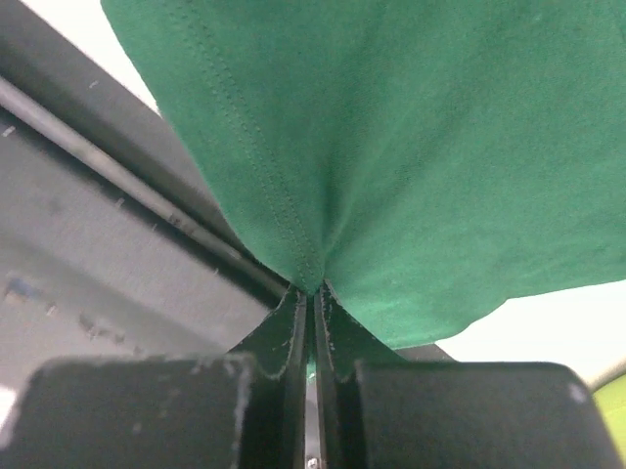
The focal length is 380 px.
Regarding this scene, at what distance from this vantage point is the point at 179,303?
0.173 meters

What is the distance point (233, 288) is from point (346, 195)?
0.229 ft

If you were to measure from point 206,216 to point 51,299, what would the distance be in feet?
0.261

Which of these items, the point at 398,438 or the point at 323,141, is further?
the point at 323,141

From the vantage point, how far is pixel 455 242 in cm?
15.7

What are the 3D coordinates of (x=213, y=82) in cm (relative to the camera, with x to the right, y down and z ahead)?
(-3.1, -4.8, 11.6)

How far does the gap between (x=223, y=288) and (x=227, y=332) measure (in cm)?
2.8

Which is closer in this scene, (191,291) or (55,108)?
(55,108)

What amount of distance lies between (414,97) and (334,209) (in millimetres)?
47

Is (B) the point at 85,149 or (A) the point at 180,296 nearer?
(B) the point at 85,149

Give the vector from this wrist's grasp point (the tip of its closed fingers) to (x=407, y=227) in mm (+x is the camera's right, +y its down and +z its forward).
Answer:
(39, -22, 1)

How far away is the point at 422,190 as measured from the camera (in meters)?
0.143

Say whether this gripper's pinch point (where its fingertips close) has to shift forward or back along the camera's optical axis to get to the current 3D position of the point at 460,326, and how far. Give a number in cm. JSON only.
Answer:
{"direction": "forward", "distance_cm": 4.3}

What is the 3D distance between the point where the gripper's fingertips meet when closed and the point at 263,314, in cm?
4.4

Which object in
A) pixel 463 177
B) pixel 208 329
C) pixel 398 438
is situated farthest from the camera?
pixel 208 329

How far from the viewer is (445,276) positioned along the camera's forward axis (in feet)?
0.554

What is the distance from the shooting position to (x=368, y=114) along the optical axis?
0.128 m

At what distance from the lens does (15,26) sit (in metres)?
0.113

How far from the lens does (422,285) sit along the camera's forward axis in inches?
6.79

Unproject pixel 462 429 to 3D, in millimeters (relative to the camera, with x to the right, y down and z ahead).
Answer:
(12, 15, 29)

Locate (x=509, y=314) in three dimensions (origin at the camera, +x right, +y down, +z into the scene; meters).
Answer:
(0.104, 0.040, 0.200)

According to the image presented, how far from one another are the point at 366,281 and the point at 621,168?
0.109m

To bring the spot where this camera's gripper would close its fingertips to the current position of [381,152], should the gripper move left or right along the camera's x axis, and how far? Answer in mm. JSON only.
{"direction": "right", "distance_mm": 26}

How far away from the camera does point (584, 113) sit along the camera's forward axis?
0.440 ft

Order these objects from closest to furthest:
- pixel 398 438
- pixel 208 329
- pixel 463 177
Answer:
pixel 398 438 → pixel 463 177 → pixel 208 329

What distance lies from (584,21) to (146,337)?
211 mm

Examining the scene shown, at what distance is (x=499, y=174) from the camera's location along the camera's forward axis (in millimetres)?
143
